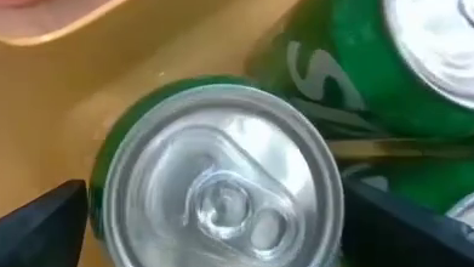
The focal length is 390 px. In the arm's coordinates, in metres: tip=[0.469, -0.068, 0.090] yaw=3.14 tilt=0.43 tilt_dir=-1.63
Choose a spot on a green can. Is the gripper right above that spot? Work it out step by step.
Green can: pixel (212, 202)
Spot straight below the gripper: (218, 200)
Gap right in the image ~ -0.005 m
Gap up in the image ~ 0.003 m
Image right, in the arm's axes = (cos(yaw), sin(yaw)) = (cos(3.14), sin(3.14)) = (-1.000, 0.002)
Image up, in the arm's axes = (-sin(yaw), cos(yaw)) = (-0.002, -1.000)
Move = gap right * image right + gap up * image up = -0.005 * (-1.000, 0.002) + 0.003 * (-0.002, -1.000) = (0.005, -0.003) m
New position = tip + move = (0.469, -0.068) + (0.005, -0.003) = (0.474, -0.071) m
Distance to move = sqrt(0.005**2 + (-0.003)**2) = 0.006 m
Lined up (within 0.02 m)? 0.006 < 0.02, so yes
